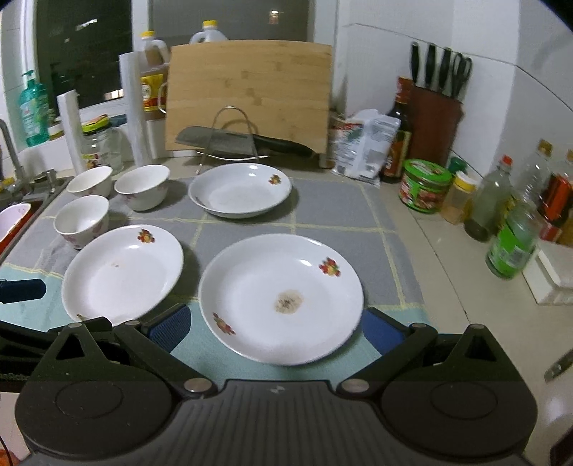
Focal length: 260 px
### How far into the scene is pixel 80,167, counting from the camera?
54.9 centimetres

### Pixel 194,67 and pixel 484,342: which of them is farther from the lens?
pixel 194,67

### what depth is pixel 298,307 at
29.8 centimetres

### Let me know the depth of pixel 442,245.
40.0 centimetres

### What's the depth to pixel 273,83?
47.7 centimetres

